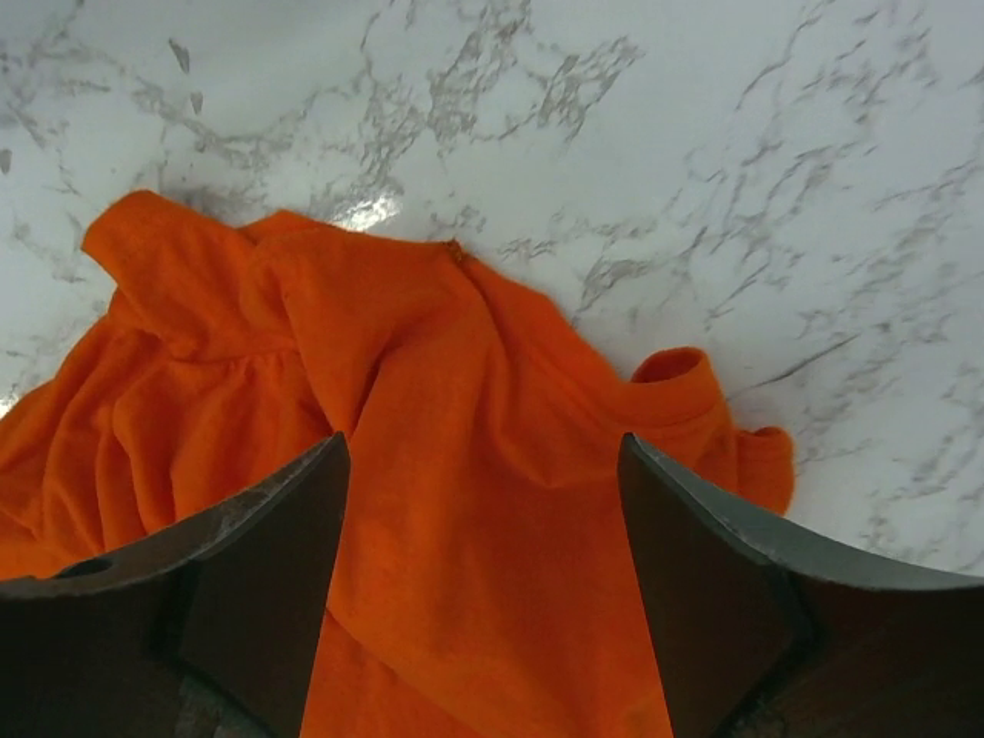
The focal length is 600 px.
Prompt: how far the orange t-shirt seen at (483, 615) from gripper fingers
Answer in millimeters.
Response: The distance from the fingertips to the orange t-shirt is 106 millimetres.

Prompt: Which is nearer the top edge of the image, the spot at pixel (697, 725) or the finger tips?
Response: The finger tips are closer to the top edge than the spot at pixel (697, 725).

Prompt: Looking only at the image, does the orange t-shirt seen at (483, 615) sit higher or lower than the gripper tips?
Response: In the image, the orange t-shirt seen at (483, 615) appears lower than the gripper tips.

